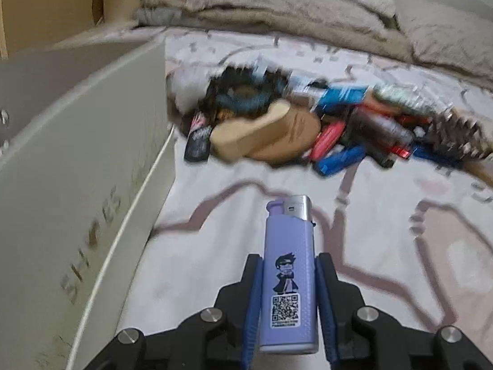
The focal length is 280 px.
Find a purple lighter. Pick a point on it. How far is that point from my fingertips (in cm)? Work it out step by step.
Where the fingertips would meet: at (285, 264), depth ≈ 13.1 cm
Purple lighter: at (288, 323), depth ≈ 9.6 cm
Forward = object depth - fingertip depth = 9.6 - 13.1 = -3.5 cm
Right of the fingertips ≈ 0.1 cm
Down from the fingertips ≈ 1.4 cm
Distance = √(forward² + right² + down²) = √((-3.5)² + 0.1² + 1.4²) = 3.8 cm
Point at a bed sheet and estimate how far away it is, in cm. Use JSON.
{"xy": [435, 248], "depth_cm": 21.5}
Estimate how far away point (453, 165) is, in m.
0.33
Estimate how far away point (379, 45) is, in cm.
76.5
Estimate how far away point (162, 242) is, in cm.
18.0
